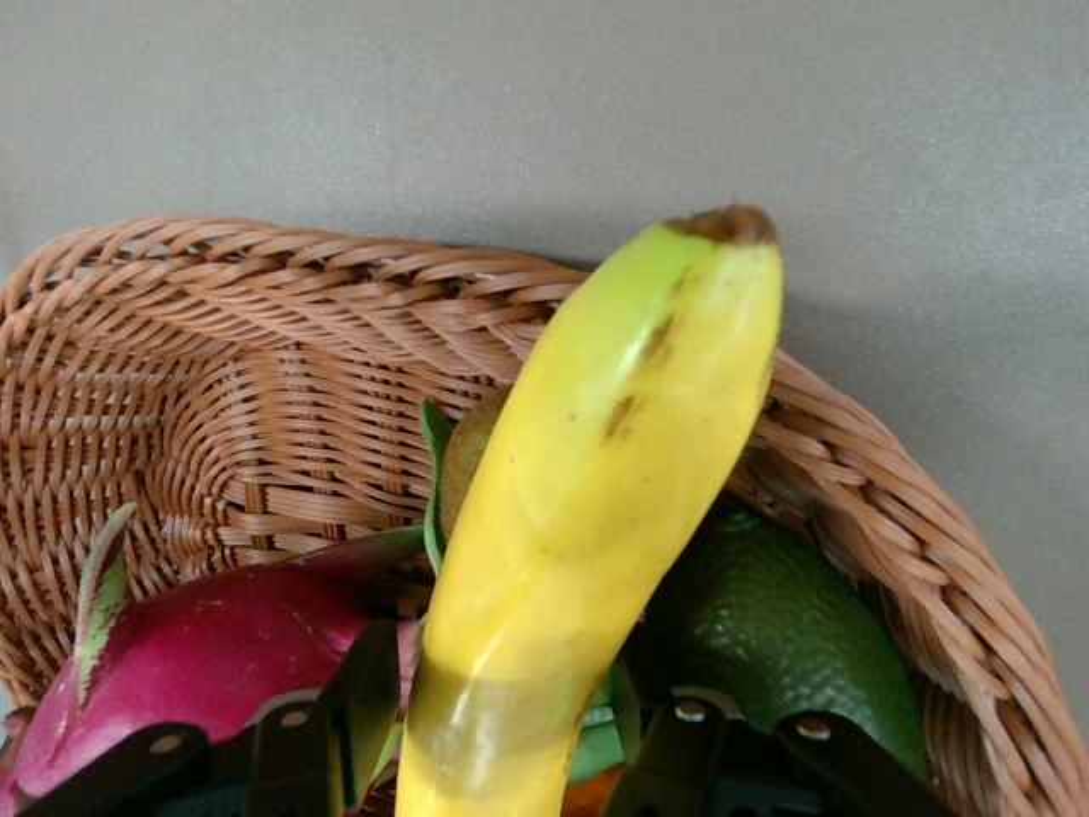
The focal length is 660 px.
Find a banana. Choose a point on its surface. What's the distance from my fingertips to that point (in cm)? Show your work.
Where the fingertips would meet: at (505, 651), depth ≈ 16.4 cm
Banana: at (633, 407), depth ≈ 9.5 cm
Forward = object depth - fingertip depth = 9.5 - 16.4 = -6.9 cm
Right of the fingertips ≈ 2.3 cm
Down from the fingertips ≈ -6.0 cm
Distance = √(forward² + right² + down²) = √((-6.9)² + 2.3² + (-6.0)²) = 9.4 cm
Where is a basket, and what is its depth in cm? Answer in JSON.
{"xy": [216, 373], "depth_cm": 24.8}
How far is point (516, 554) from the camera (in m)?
0.110
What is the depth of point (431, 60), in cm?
20.0
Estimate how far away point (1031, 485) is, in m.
0.170
